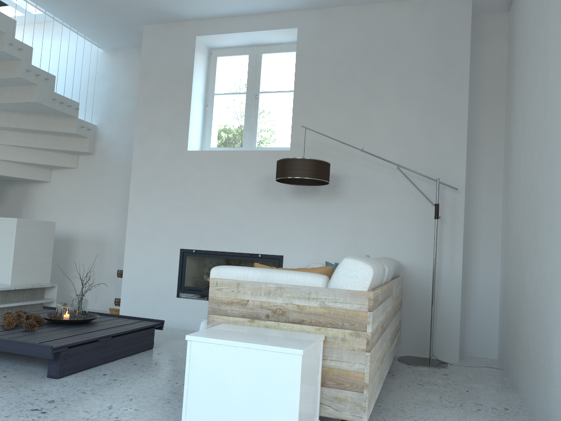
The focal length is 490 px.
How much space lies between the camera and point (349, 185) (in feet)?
14.8

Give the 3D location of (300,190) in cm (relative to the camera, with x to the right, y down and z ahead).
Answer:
(19, -25, 466)

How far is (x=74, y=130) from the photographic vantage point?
227 inches

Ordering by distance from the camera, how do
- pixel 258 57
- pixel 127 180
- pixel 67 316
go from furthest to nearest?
pixel 127 180 → pixel 258 57 → pixel 67 316

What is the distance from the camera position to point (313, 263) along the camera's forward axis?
14.3ft

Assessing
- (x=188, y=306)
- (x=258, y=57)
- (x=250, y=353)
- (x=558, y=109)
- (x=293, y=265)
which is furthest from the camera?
(x=258, y=57)

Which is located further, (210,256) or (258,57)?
(258,57)

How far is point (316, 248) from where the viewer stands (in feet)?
15.0

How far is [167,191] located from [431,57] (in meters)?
2.90

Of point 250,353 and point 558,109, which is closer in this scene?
point 250,353

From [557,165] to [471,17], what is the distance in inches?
94.5

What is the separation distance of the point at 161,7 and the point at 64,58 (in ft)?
6.97

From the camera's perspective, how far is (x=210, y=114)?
5.37 m

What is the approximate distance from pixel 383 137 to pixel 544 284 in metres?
2.18

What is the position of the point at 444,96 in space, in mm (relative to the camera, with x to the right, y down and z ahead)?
(1462, -1068, 4328)

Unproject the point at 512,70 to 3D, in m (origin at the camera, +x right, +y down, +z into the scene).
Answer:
(2.00, -1.25, 4.19)

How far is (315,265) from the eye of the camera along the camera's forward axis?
4.32m

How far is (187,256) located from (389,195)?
6.93 feet

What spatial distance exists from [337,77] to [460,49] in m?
1.11

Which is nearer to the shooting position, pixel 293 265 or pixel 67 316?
pixel 67 316

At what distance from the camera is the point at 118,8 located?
5.01m

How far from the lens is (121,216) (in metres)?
5.87

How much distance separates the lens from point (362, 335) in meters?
2.16
